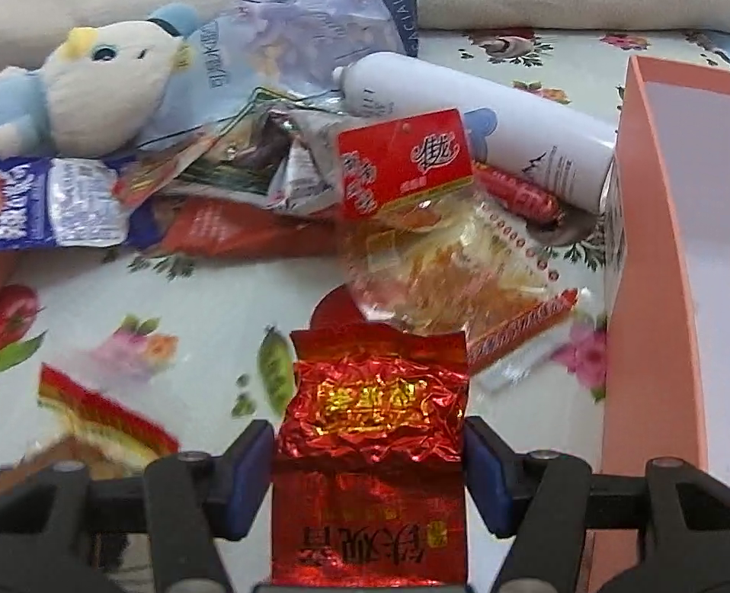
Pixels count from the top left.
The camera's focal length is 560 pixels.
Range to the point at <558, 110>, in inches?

12.9 inches

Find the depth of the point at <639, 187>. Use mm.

224 millimetres

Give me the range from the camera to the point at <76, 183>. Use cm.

36.9 centimetres

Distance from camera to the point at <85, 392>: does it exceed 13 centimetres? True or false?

True

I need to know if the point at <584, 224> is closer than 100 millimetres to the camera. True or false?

False

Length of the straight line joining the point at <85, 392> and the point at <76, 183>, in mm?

226 millimetres

